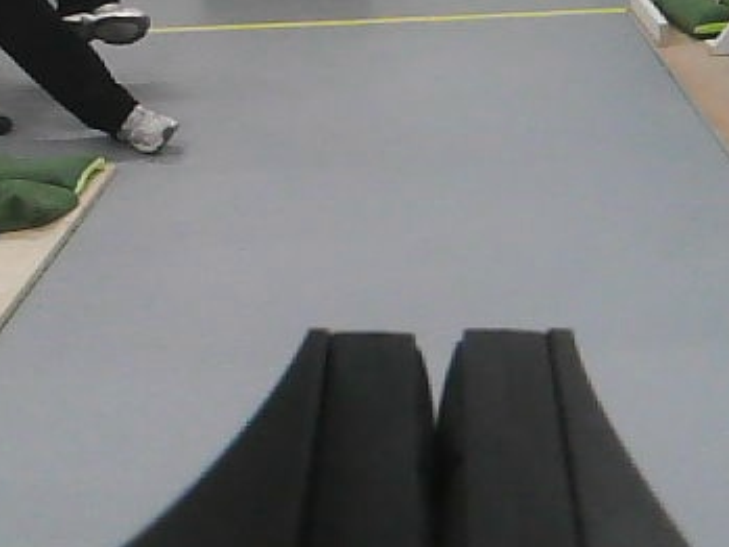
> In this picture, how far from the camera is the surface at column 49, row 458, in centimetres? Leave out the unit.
162.9
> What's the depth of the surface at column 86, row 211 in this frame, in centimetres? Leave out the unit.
241.8
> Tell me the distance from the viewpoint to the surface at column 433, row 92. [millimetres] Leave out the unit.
3008
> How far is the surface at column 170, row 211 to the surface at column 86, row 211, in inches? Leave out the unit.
7.5
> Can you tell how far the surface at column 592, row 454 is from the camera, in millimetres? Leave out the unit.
100
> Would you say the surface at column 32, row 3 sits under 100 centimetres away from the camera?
No.
